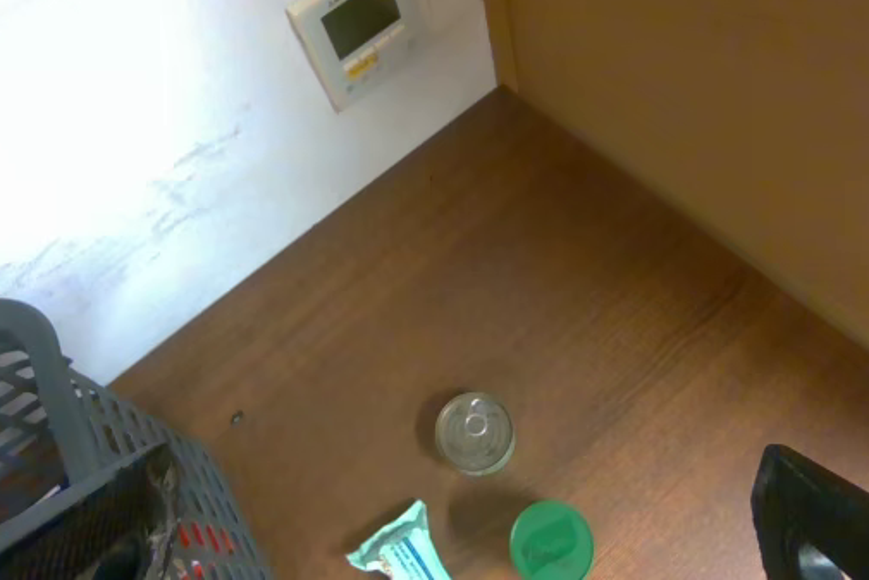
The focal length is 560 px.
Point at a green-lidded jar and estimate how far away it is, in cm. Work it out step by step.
Location: (551, 530)
Edges: (510, 540), (592, 540)
Apparent span = 592 − 510 = 82 px
True span ≈ 6.4 cm
Depth = focal length × true span / apparent span = 560 × 6.4 / 82 = 43.7 cm
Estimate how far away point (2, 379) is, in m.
0.413
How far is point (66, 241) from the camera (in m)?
0.503
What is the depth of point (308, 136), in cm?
61.1
